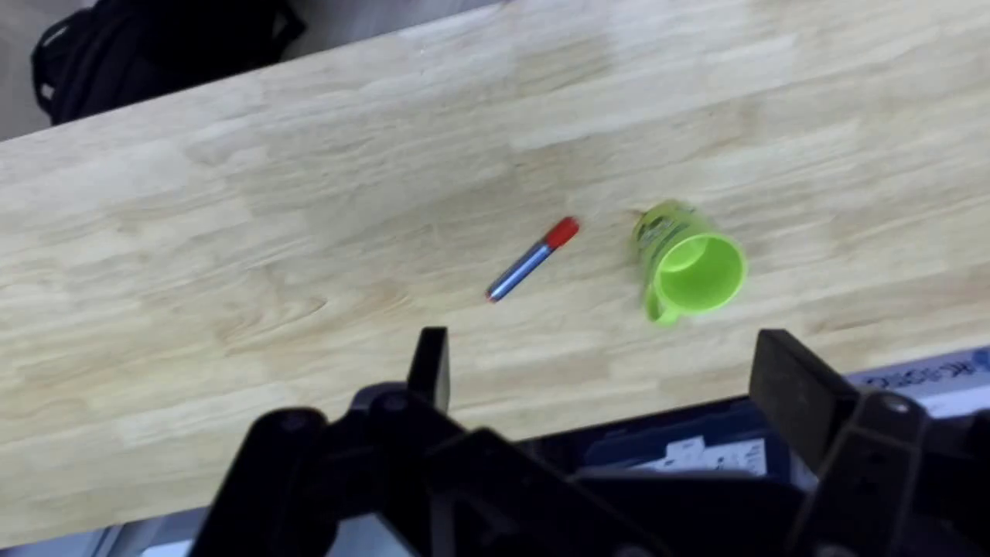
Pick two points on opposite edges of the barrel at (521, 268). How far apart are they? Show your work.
Actual size ≈ 9.3 cm
Opposite edges: (487, 299), (548, 244)
Size in pixels = √((548 - 487)² + (299 - 244)²) = 82 px
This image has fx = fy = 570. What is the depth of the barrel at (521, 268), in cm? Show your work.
Depth = focal length × actual size / size in pixels = 570 × 9.3 / 82 = 64.6 cm
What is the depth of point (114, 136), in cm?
55.9
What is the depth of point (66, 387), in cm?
69.7
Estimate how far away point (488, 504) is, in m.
0.082
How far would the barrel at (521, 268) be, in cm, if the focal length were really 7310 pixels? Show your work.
Depth = focal length × actual size / size in pixels = 7310 × 9.3 / 82 = 829.1 cm
